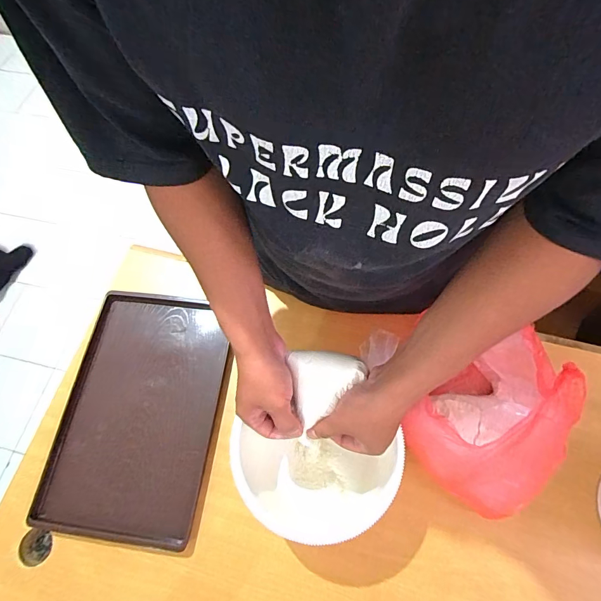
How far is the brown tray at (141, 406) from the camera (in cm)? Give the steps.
Opposite edges: (161, 296), (105, 541)
True span ≈ 40.2 cm
Span in pixels = √((161 - 105)² + (541 - 296)²) = 251 px
Focal length ≈ 380 px
Distance = focal length × true span / span in pixels = 380 × 40.2 / 251 = 60.9 cm
